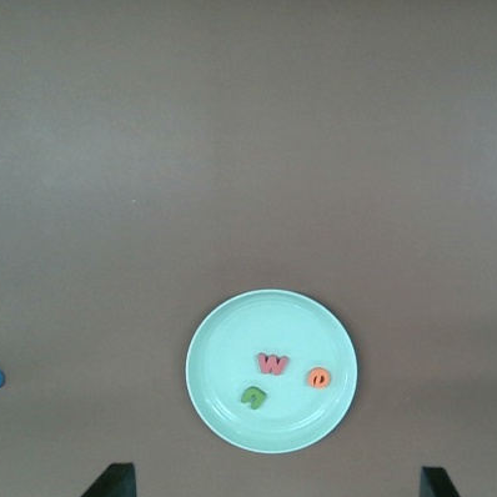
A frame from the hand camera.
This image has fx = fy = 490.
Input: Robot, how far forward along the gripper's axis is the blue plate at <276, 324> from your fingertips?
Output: 406 millimetres.
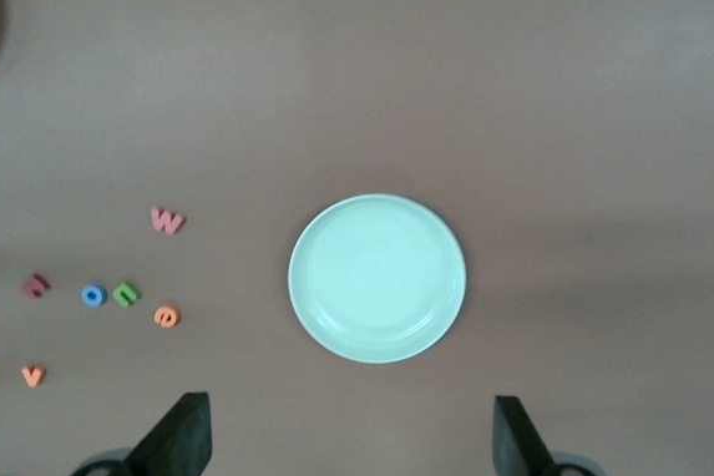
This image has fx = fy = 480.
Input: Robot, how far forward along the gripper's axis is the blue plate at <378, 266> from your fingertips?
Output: 392 millimetres.
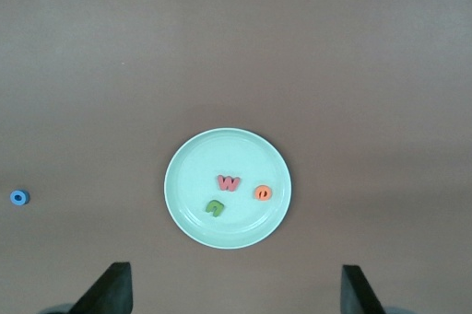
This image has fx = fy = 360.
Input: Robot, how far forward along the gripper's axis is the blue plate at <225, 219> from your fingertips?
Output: 415 millimetres.
